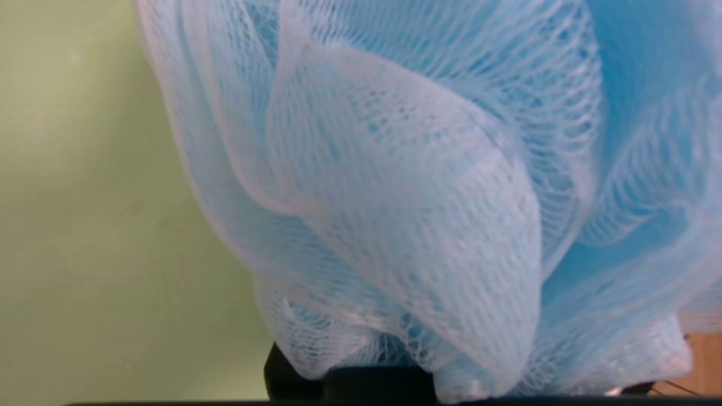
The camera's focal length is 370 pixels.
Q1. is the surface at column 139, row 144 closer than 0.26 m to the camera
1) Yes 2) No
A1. 1)

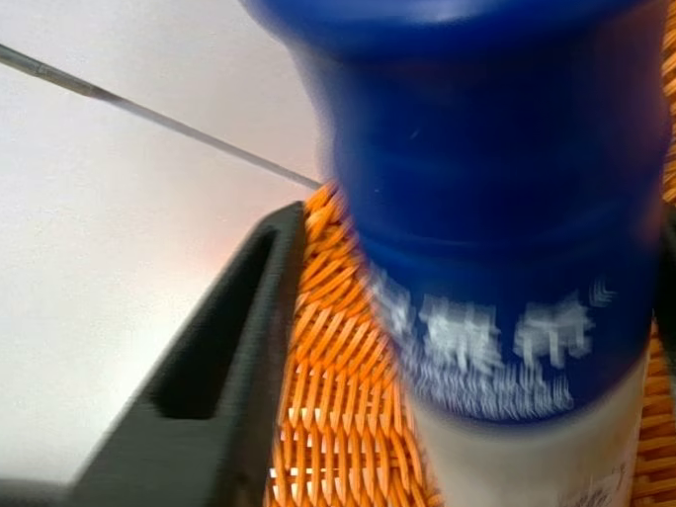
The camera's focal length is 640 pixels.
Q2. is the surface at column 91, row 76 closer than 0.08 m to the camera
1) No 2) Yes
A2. 1)

